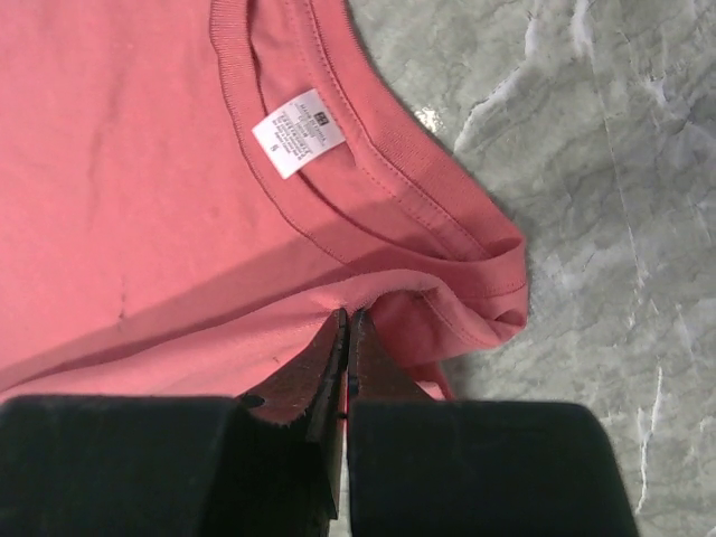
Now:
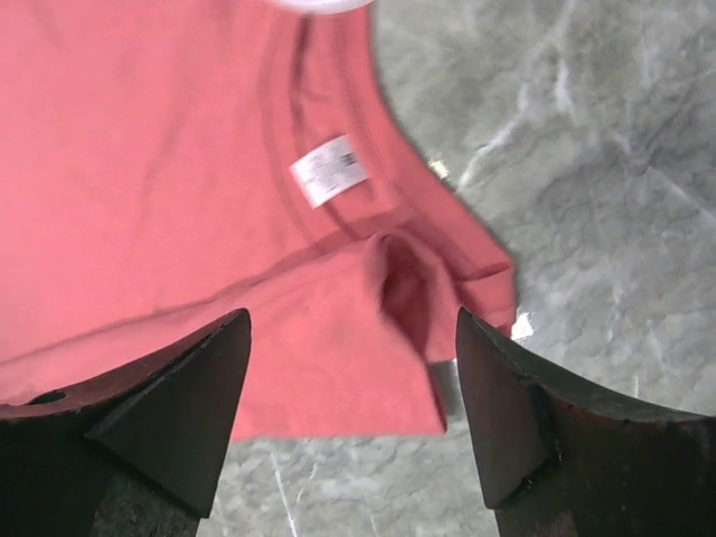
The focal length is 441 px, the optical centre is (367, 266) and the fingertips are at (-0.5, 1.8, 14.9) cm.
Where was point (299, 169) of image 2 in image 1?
[263, 132]
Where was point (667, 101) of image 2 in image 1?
[715, 35]
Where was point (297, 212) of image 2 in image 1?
[267, 183]
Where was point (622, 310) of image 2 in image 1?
[646, 294]
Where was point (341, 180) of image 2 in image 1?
[314, 144]
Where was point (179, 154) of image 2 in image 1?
[125, 121]
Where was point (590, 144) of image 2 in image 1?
[613, 96]
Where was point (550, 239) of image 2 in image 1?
[563, 213]
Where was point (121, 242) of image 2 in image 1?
[75, 225]
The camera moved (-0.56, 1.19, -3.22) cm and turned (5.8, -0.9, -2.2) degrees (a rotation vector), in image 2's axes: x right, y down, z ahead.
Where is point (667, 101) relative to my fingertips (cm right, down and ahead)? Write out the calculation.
In image 1: (715, 35)
Lens distortion: small
Corrected for the turn = (715, 35) rotated by (-5.8, 0.9, 2.2) degrees = (718, 100)
Parallax in x = 718 - 667 = 51 px
Pixels from centre = 718 - 367 = 351 px
Depth = (focal length * move right - pixels from centre * move ahead) / parallax = (441 * (-0.56) - 351 * (-3.22)) / 51 = (-246.96 - (-1130.22)) / 51 = 883.26 / 51 = 17.3 cm
Right of the camera ≈ 12.0 cm
Down from the camera ≈ -6.6 cm
Offset = (right, down, depth) - fingertips = (12.0, -6.6, 17.3) - (-0.5, 1.8, 14.9) = (12.5, -8.4, 2.4) cm
Between the fingers? no
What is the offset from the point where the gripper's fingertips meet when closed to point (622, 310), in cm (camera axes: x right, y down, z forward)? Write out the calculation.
In image 1: (646, 294)
Lens distortion: small
Corrected for the turn = (646, 294) rotated by (-5.8, 0.9, 2.2) degrees = (657, 351)
Parallax in y = 351 - 310 = 41 px
Pixels from centre = 351 - 266 = 85 px
Depth = (focal length * move down - pixels from centre * move ahead) / parallax = (441 * 1.19 - 85 * (-3.22)) / 41 = (524.79 - (-273.7)) / 41 = 798.49 / 41 = 19.5 cm
Right of the camera = (x - centre x) * depth / focal length = (622 - 367) * 19.5 / 441 = 11.3 cm
Down from the camera = (y - centre y) * depth / focal length = (310 - 266) * 19.5 / 441 = 1.9 cm
Offset = (right, down, depth) - fingertips = (11.3, 1.9, 19.5) - (-0.5, 1.8, 14.9) = (11.8, 0.1, 4.6) cm
Between the fingers? no
